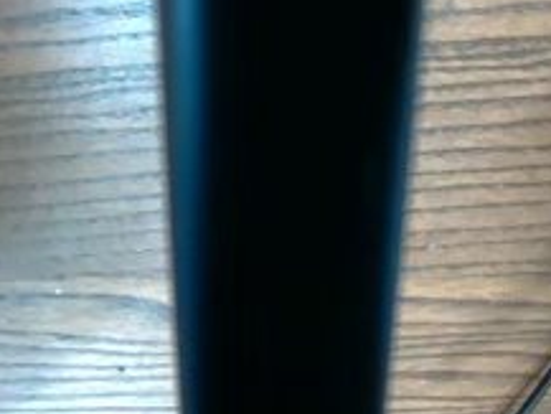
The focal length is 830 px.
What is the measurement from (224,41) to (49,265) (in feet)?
0.767

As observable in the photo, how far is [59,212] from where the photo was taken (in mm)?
262

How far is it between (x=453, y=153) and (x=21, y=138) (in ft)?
0.492

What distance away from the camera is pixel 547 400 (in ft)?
1.134

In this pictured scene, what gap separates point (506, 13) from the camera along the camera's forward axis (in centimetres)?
29.1

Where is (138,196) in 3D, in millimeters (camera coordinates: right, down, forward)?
(-44, -3, 268)

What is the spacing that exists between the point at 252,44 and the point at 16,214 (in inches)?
8.99

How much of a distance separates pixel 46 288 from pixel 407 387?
0.143 metres

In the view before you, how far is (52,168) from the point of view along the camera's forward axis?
258mm

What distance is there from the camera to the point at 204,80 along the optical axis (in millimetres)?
45

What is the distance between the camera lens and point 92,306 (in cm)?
27.3

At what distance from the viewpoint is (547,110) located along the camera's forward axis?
12.10 inches

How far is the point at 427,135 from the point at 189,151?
0.256 m

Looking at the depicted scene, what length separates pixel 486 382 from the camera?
0.333 m

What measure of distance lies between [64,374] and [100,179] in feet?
0.223

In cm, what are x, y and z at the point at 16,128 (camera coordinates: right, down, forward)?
(-7.9, -2.4, 25.1)

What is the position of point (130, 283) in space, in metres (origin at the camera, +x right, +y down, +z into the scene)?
(-0.048, 0.025, 0.275)

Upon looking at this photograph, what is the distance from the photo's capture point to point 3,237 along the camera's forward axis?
25.9 centimetres
